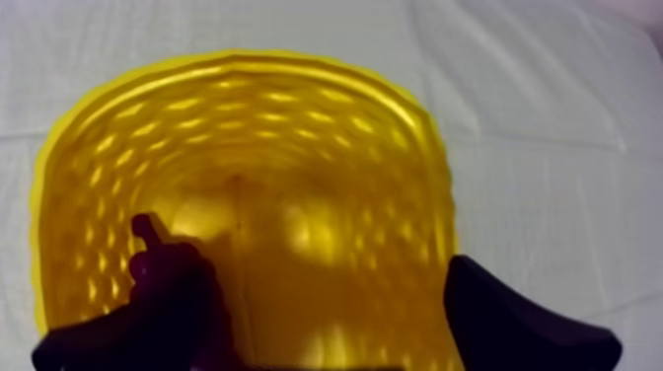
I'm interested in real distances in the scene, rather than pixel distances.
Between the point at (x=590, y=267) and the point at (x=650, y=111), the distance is 25.7 cm.
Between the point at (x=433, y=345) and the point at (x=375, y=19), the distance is 24.6 cm.
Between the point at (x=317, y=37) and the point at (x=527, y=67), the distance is 20.3 cm.
